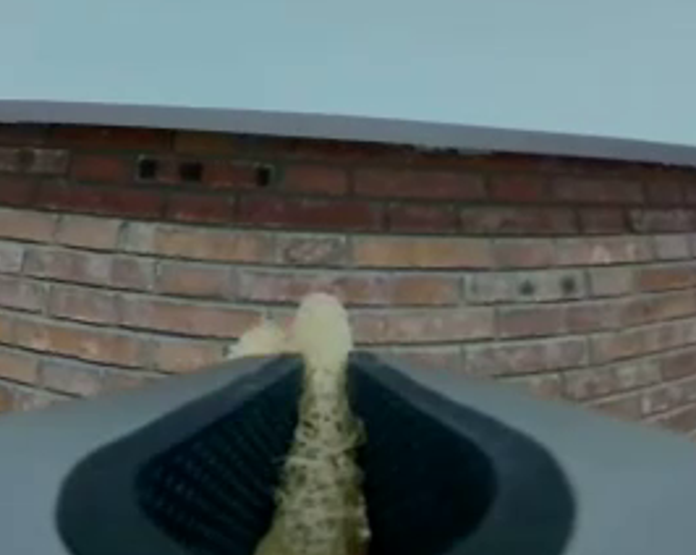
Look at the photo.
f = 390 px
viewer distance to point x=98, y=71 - 445 mm
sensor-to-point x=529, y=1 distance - 532 mm
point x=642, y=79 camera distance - 557 mm
